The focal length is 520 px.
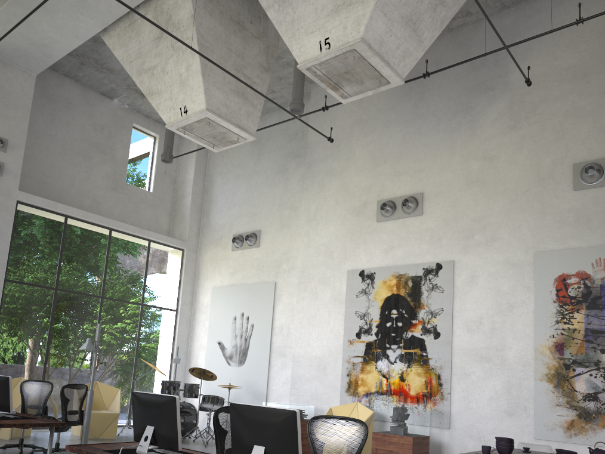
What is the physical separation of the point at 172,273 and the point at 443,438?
28918mm

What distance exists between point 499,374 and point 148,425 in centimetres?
616

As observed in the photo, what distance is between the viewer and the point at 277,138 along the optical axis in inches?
561

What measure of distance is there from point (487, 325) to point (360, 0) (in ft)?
17.8

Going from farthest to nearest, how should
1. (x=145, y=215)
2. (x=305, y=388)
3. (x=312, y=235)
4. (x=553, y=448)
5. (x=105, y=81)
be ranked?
(x=145, y=215) → (x=105, y=81) → (x=312, y=235) → (x=305, y=388) → (x=553, y=448)

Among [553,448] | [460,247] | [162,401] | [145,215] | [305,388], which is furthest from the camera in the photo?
[145,215]

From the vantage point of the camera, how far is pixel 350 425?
15.1 feet

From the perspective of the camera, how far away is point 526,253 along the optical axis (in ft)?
28.9

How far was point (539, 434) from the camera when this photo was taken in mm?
7836

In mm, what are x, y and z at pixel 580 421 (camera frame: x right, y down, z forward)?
(4183, 2902, 7545)

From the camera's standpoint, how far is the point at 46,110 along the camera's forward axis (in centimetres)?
1318

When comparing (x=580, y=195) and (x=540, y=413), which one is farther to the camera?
(x=580, y=195)

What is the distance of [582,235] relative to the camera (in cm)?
837

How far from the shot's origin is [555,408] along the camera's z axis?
7.81m

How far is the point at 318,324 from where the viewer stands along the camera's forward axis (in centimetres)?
1116

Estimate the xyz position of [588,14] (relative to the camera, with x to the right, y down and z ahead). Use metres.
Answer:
(4.80, -3.52, 9.38)

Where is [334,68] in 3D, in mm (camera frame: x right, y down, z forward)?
(456, -2236, 7871)

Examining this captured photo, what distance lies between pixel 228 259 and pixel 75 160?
4526 millimetres

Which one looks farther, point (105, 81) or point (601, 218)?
point (105, 81)

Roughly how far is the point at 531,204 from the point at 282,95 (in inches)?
281

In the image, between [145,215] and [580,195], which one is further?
[145,215]

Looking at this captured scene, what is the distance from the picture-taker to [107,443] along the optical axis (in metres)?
5.05

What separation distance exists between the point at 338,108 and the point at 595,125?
5.49 metres
